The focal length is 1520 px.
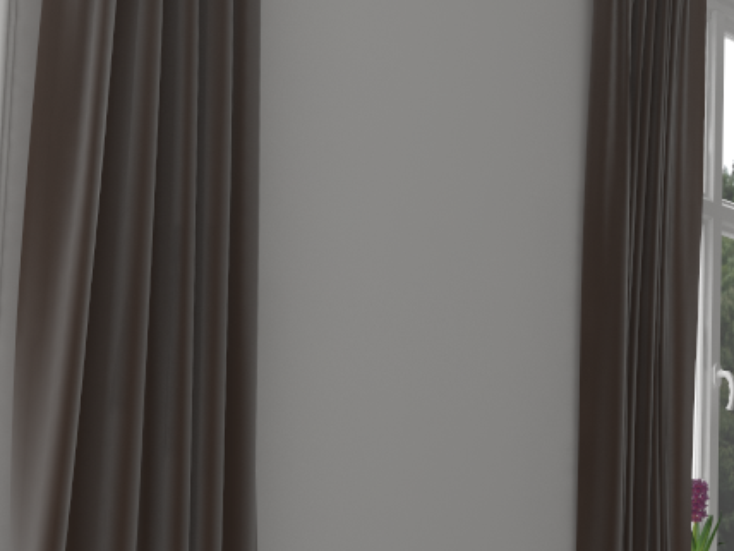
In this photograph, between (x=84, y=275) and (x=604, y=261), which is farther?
(x=604, y=261)

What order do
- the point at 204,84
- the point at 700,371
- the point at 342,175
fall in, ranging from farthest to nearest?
the point at 700,371 > the point at 342,175 > the point at 204,84

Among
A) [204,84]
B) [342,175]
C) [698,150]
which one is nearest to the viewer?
[204,84]

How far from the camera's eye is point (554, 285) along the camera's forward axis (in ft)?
11.1

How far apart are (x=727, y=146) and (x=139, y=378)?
270 cm

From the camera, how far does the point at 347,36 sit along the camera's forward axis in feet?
9.88

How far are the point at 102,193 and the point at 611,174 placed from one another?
139 centimetres

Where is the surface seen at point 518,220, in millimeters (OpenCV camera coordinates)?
(330, -118, 3314)

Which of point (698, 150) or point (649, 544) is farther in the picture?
point (698, 150)

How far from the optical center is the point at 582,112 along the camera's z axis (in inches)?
138

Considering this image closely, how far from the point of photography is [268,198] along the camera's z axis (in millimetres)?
2821

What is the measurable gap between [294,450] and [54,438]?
2.03 ft

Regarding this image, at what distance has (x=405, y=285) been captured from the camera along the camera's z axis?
305cm

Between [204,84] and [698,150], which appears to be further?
[698,150]

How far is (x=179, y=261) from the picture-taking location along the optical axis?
2468 millimetres

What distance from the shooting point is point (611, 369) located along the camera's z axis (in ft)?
11.0

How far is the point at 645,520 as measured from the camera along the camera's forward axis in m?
3.40

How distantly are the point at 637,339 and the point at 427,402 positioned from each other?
2.15ft

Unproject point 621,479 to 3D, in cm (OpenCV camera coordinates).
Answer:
(56, 45, 332)

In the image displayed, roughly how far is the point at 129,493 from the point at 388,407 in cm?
77

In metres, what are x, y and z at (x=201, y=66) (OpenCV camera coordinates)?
(-0.28, -0.35, 2.61)

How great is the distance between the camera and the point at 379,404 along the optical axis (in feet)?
9.71

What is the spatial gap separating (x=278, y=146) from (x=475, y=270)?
57cm
